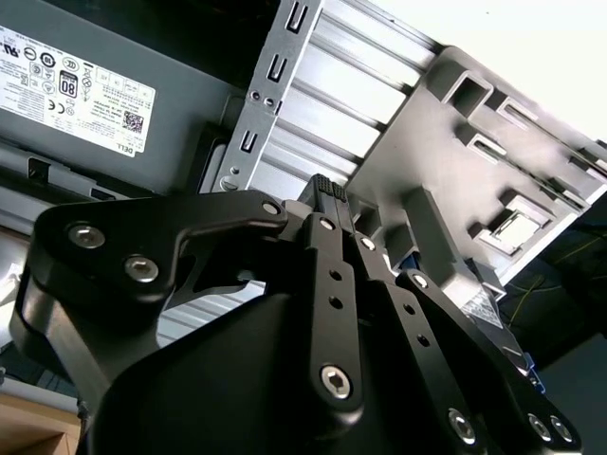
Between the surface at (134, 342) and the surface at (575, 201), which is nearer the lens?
The surface at (134, 342) sits closer.
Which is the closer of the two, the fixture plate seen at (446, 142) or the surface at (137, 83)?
The surface at (137, 83) is closer to the camera.
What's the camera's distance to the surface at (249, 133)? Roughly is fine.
The depth is 18 cm.
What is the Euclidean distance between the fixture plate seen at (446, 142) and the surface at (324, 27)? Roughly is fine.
Roughly 15 cm in a straight line.
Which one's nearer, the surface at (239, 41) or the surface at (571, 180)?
The surface at (239, 41), I think.
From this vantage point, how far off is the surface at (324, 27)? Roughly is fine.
31 cm from the camera.
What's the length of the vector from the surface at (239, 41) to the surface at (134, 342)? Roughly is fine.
roughly 24 cm
